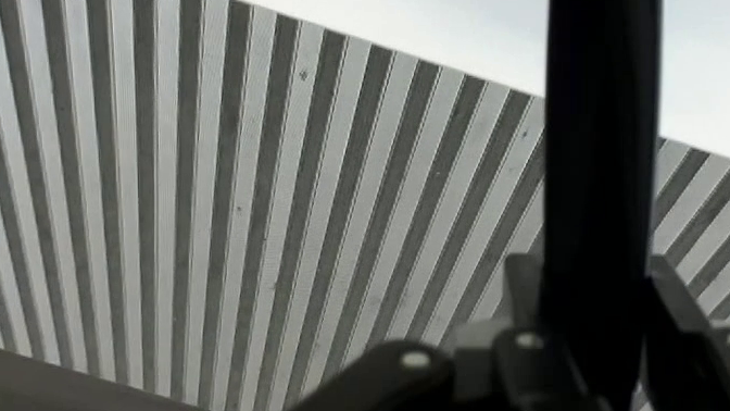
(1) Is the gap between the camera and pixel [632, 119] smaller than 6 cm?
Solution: No.
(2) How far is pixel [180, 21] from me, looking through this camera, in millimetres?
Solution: 1252 mm.
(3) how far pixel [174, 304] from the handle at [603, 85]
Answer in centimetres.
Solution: 179.4 cm.
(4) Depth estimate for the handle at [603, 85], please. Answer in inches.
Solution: 5.1 in.
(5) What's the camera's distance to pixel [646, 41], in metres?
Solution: 0.128 m.
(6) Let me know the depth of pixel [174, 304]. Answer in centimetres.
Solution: 184.5 cm.
